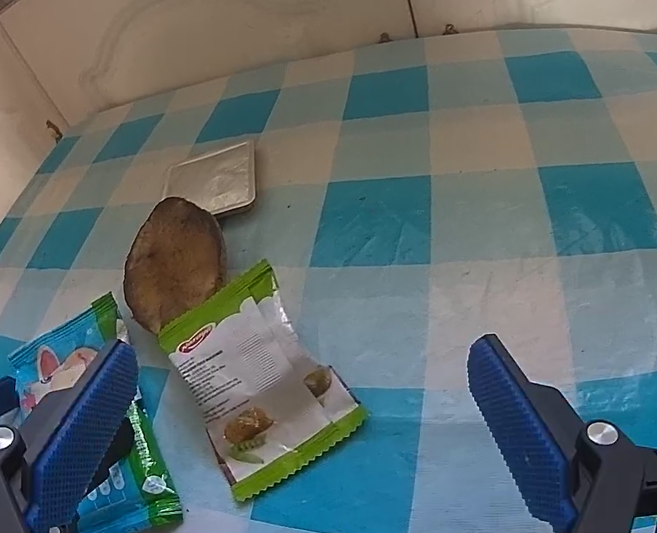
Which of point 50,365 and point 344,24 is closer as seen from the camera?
point 50,365

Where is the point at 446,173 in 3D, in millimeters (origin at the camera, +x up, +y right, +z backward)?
(46, 60, -219)

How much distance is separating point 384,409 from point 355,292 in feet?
0.180

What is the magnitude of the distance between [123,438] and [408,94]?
25.0 centimetres

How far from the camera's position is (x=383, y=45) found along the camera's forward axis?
1.038 feet

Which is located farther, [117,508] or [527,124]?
[527,124]

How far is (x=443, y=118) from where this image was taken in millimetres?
245

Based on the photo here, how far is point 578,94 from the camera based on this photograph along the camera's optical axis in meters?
0.225

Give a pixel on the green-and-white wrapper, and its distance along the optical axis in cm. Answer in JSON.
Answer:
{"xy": [261, 380], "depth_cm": 15.5}

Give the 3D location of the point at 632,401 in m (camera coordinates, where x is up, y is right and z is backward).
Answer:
(-0.050, 0.108, -0.128)

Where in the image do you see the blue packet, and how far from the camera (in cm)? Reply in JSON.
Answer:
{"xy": [114, 512], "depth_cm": 14.2}

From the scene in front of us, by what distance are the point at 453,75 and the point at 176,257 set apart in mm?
207

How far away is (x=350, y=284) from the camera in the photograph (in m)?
0.195

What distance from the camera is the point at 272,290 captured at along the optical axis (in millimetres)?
174

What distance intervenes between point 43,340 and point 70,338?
1.9 cm

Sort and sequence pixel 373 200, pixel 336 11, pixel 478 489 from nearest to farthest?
pixel 478 489 → pixel 373 200 → pixel 336 11

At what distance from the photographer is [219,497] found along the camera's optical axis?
0.491 feet

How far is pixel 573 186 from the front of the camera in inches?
7.49

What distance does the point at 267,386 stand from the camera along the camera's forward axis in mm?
154
